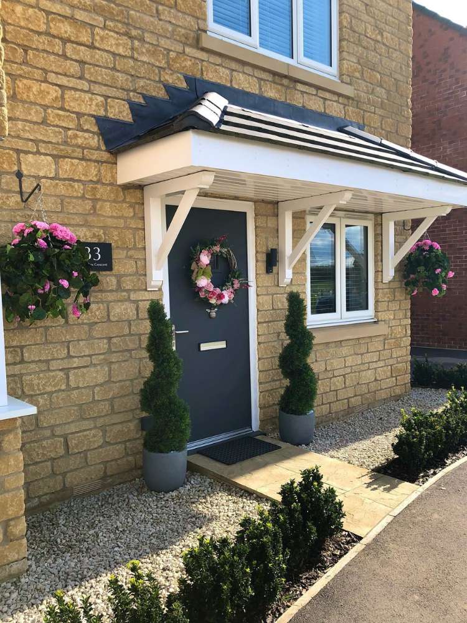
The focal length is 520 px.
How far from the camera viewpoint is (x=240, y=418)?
5777 mm

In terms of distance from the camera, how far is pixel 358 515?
394 centimetres

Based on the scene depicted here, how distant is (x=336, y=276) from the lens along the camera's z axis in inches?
276

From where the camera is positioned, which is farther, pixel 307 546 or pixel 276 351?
pixel 276 351

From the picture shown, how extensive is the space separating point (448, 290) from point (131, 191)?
9633 millimetres

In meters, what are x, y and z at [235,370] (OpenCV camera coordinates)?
(0.02, 0.66, 5.69)

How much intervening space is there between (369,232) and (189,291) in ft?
11.2

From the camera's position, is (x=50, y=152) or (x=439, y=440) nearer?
(x=50, y=152)

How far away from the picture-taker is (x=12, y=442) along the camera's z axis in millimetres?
3141

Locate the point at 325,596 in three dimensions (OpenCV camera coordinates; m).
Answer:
(0.53, 1.65, 2.98)

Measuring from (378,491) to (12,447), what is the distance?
2934 mm

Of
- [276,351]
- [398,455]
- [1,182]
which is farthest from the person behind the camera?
[276,351]

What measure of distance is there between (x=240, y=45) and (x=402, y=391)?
543cm

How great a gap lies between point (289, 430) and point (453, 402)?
2.00 meters

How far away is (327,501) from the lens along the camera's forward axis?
3.59 meters

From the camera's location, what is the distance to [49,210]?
4129 mm

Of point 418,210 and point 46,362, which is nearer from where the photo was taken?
point 46,362

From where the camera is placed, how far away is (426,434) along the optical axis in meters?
4.93

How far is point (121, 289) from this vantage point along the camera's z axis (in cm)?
459

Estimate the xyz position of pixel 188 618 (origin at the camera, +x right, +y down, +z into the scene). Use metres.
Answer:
(-0.23, 1.56, 2.62)

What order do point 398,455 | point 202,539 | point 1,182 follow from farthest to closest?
point 398,455
point 1,182
point 202,539

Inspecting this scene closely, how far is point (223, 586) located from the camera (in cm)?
264

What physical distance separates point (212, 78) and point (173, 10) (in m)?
0.69
